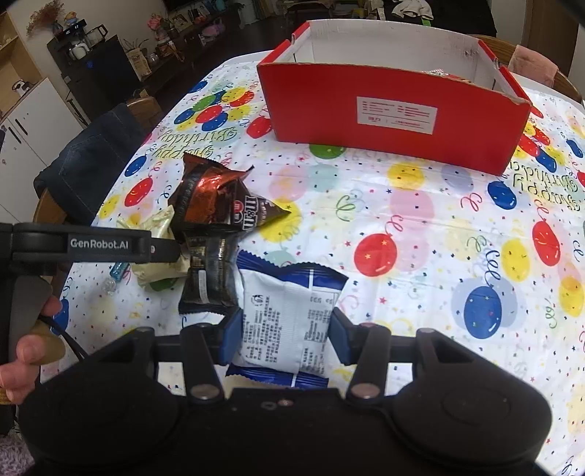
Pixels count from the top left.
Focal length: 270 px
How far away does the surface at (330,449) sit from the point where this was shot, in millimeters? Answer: 40 mm
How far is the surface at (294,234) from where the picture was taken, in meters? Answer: 0.248 m
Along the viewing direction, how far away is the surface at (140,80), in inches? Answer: 73.2 in
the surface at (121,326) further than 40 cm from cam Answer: no
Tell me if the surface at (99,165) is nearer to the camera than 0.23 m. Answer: no
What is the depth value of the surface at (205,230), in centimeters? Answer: 22.8 cm
